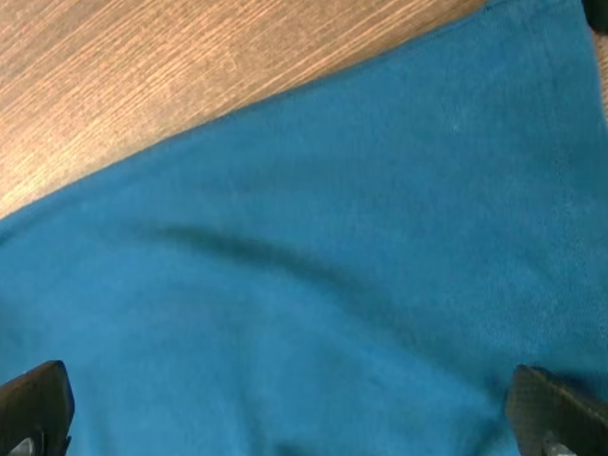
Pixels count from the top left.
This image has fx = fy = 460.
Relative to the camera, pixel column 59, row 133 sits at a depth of 29 cm.
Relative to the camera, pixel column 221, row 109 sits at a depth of 25 cm.
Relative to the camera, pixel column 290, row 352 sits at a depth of 25 cm.
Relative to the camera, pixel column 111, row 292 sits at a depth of 29 cm.
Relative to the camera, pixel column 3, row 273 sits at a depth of 32 cm.
